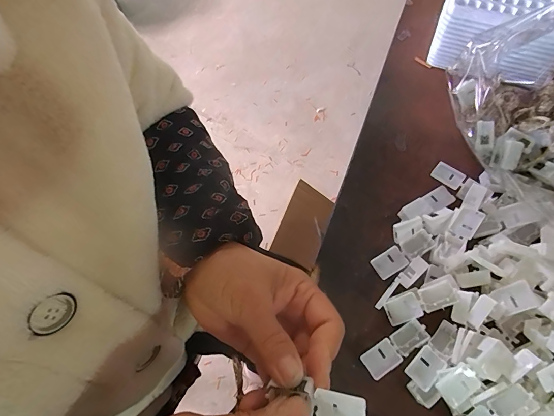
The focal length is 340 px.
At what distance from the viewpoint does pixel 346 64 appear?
1.421 meters

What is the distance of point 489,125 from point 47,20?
33.2 cm

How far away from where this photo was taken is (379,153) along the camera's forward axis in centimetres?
35.2

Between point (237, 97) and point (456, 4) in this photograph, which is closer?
point (456, 4)

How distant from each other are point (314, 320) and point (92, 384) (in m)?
0.144

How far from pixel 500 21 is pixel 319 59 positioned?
4.069ft

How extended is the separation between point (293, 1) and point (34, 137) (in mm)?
1798

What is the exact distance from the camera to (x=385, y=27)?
1.424 meters

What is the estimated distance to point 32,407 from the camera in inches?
6.87

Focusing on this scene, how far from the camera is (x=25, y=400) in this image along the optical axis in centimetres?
17.1

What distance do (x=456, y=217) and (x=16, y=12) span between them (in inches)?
12.97

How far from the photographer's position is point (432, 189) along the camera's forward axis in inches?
12.91

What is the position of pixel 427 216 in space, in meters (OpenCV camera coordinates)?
(0.135, 0.008, 0.304)

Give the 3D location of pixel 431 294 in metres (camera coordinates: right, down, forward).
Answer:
(0.123, 0.069, 0.271)

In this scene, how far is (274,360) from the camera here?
0.195m

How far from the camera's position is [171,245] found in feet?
0.807

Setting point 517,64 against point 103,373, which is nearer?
point 103,373

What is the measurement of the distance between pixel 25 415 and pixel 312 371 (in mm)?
150

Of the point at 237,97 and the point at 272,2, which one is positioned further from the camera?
the point at 272,2

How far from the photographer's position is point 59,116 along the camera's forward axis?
18.2 cm

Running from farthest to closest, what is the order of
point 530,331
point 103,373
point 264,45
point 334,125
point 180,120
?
point 264,45 → point 334,125 → point 180,120 → point 530,331 → point 103,373

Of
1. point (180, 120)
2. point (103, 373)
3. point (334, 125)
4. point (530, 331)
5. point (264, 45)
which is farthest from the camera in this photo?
point (264, 45)

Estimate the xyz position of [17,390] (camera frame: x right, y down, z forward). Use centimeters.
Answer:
(-12.9, 9.1, 16.9)
